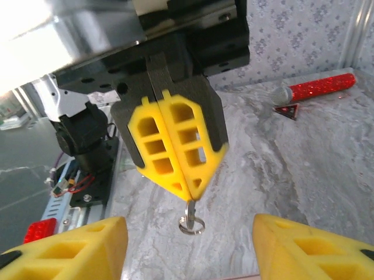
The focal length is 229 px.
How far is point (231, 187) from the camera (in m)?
0.41
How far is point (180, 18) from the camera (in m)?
0.10
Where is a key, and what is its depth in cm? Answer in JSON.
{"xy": [189, 209], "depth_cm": 12.3}
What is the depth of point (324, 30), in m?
0.69
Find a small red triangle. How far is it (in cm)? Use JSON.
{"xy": [289, 110], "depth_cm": 55.7}
